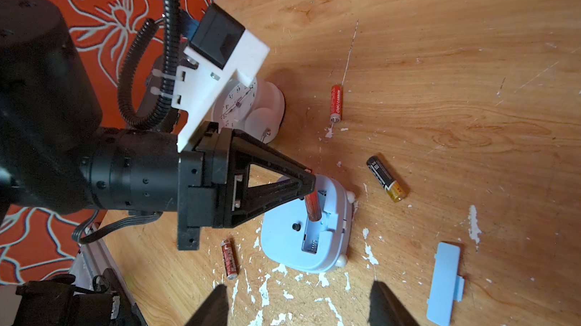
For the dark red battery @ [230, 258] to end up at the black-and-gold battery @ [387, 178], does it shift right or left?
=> Right
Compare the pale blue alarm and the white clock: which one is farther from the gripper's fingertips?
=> The white clock
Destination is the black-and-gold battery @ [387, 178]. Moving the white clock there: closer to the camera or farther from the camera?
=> Closer
